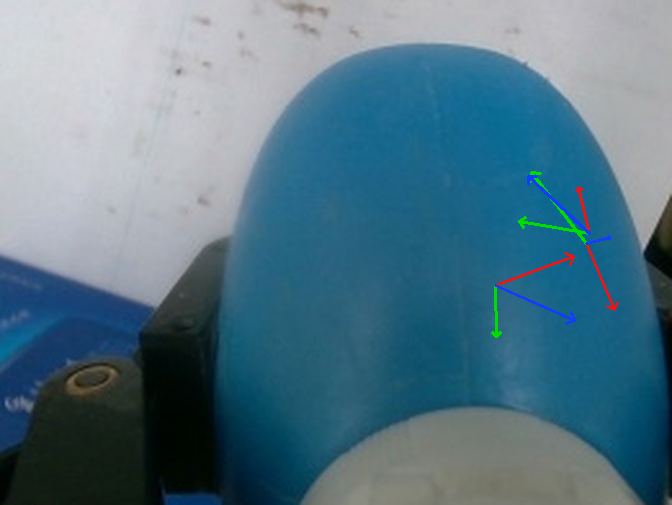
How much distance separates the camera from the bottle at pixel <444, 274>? around 65 mm
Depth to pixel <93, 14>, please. around 320 mm
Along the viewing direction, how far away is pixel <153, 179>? around 340 mm
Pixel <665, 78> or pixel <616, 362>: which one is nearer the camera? pixel <616, 362>
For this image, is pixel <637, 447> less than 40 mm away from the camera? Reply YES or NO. NO
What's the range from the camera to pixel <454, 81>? around 81 mm
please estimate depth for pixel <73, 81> around 330 mm
